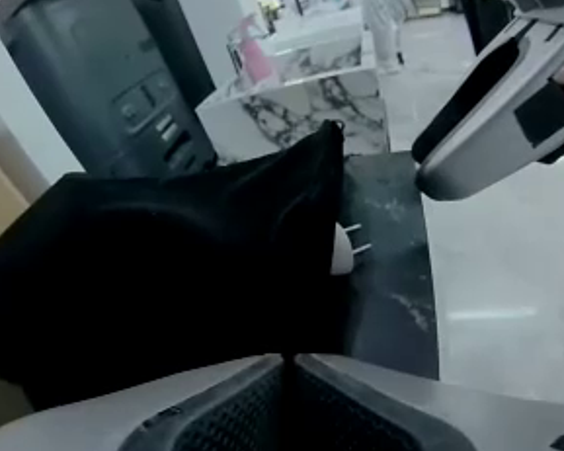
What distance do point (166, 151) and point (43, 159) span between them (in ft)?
1.62

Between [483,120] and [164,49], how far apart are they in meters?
1.39

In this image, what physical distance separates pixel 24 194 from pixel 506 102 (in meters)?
0.92

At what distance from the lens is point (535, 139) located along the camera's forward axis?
10.2 cm

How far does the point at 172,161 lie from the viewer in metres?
1.04

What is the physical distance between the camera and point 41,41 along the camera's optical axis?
1.971ft

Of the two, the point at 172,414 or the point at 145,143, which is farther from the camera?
the point at 145,143

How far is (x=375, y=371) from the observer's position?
0.09m

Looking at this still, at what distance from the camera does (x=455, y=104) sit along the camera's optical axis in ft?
0.54

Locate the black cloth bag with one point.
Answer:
[159,270]

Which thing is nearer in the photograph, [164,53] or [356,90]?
[356,90]

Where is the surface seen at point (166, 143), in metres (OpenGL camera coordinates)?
(-0.419, 0.296, -1.011)

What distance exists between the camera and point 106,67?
2.530 ft

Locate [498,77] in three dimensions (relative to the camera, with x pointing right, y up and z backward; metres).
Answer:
(0.133, 0.090, -0.145)

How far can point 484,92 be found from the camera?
15.7cm

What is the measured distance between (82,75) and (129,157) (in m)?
0.29

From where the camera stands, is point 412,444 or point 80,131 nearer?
point 412,444

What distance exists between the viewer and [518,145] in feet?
0.35
